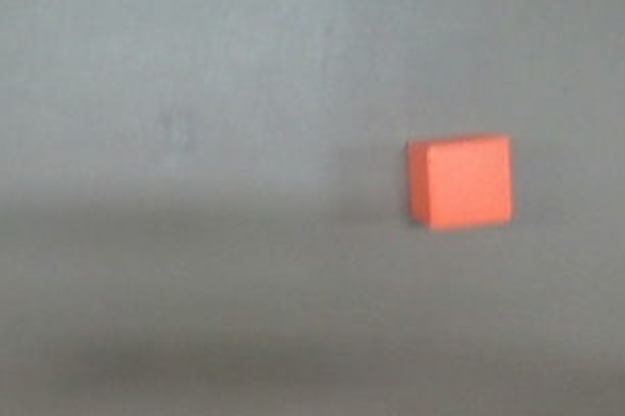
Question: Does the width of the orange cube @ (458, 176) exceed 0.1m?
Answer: No.

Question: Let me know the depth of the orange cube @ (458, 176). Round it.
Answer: 47cm.

